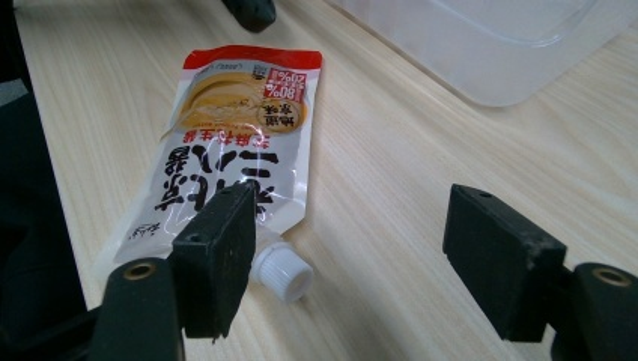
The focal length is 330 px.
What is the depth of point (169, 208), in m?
0.16
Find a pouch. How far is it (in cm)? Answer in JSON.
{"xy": [233, 136], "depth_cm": 17.4}
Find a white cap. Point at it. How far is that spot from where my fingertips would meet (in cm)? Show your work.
Where the fingertips would meet: at (344, 199), depth ~ 11.2 cm
White cap: at (283, 274), depth ~ 13.4 cm
Ahead = object depth - fingertip depth = 13.4 - 11.2 = 2.2 cm
Right of the fingertips ~ -2.3 cm
Down from the fingertips ~ 3.2 cm
Total distance = sqrt(ahead**2 + right**2 + down**2) = sqrt(2.2**2 + (-2.3)**2 + 3.2**2) = 4.5 cm
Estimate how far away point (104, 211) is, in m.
0.18
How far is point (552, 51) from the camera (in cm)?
14.3
